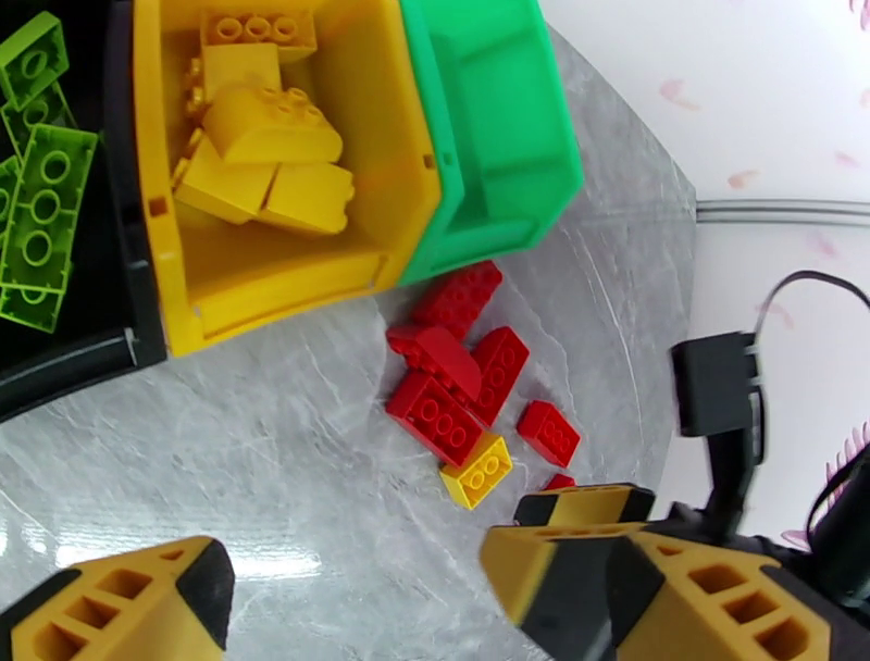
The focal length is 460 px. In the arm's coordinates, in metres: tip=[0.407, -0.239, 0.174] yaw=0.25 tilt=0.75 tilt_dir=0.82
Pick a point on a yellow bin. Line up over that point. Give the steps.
Yellow bin: at (373, 113)
Spot straight below the gripper: (226, 408)
Offset right in the picture: about 0.055 m
Offset up in the picture: about 0.142 m
Picture right, in the arm's axes = (cos(yaw), sin(yaw)) = (cos(0.25), sin(0.25)) = (0.969, 0.247)
Picture up, in the arm's axes = (-sin(yaw), cos(yaw)) = (-0.247, 0.969)
Move = offset right * picture right + offset up * picture up = 0.055 * (0.969, 0.247) + 0.142 * (-0.247, 0.969) = (0.018, 0.151) m
Goal = tip + move = (0.407, -0.239) + (0.018, 0.151) = (0.425, -0.088) m
Distance to move = sqrt(0.018^2 + 0.151^2) = 0.152 m
Lined up to begin with (within 0.02 m)? 0.152 >= 0.02, so no
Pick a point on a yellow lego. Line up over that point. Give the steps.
Yellow lego: at (469, 483)
Spot straight below the gripper: (226, 408)
Offset right in the picture: about 0.151 m
Offset up in the picture: about -0.071 m
Picture right, in the arm's axes = (cos(yaw), sin(yaw)) = (cos(0.25), sin(0.25)) = (0.969, 0.247)
Picture up, in the arm's axes = (-sin(yaw), cos(yaw)) = (-0.247, 0.969)
Move = offset right * picture right + offset up * picture up = 0.151 * (0.969, 0.247) + (-0.071) * (-0.247, 0.969) = (0.164, -0.032) m
Goal = tip + move = (0.407, -0.239) + (0.164, -0.032) = (0.571, -0.271) m
Distance to move = sqrt(0.164^2 + (-0.032)^2) = 0.167 m
Lined up to begin with (within 0.02 m)? 0.167 >= 0.02, so no
